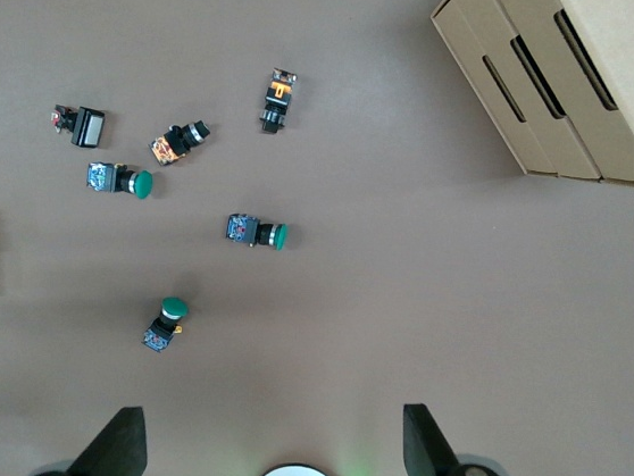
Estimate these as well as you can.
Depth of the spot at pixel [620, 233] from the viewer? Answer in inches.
24.3
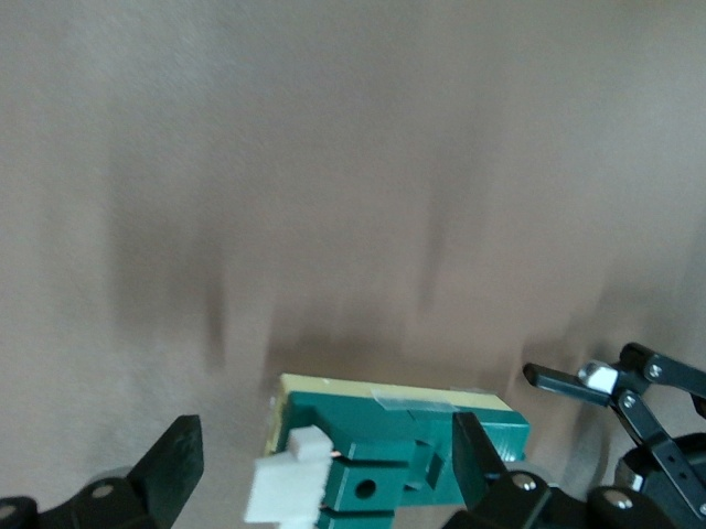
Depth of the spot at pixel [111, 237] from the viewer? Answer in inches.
6.2
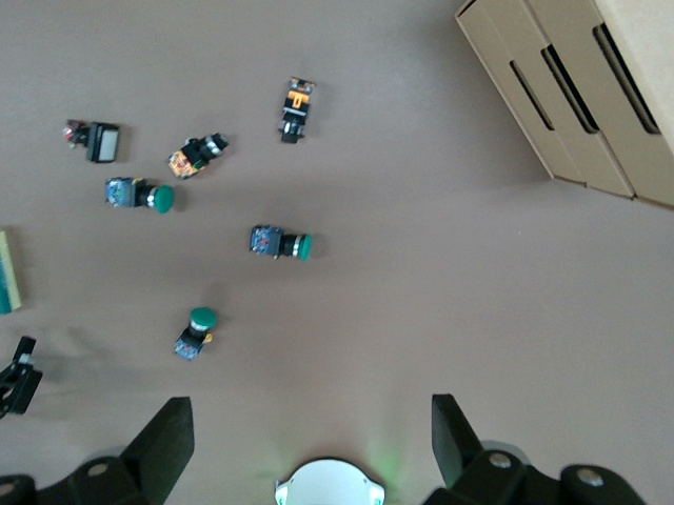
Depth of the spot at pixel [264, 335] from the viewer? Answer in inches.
24.5
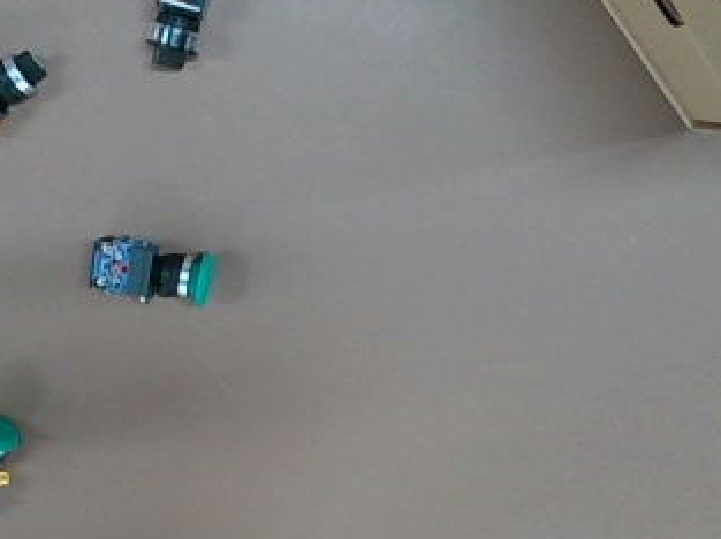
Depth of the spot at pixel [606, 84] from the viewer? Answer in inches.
24.1
